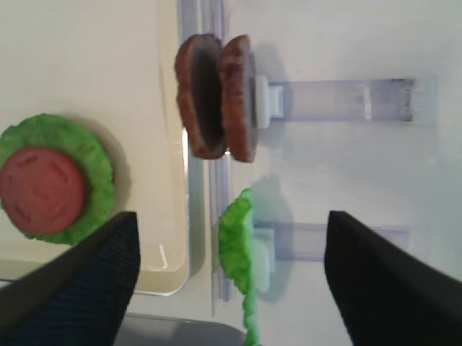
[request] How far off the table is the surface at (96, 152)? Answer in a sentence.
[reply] It's 2.1 centimeters up.
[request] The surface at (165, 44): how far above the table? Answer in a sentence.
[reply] Its height is 0.0 centimeters.
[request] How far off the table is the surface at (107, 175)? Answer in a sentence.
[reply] Its height is 2.3 centimeters.
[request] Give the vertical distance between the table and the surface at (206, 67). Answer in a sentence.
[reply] It's 6.7 centimeters up.
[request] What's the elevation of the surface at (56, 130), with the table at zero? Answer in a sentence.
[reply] Its height is 1.8 centimeters.
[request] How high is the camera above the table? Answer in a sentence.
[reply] The camera is at 30.6 centimeters.
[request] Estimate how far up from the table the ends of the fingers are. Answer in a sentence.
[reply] The tips are 18.9 centimeters up.
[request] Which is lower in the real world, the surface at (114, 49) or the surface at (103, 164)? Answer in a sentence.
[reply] The surface at (114, 49) is lower.
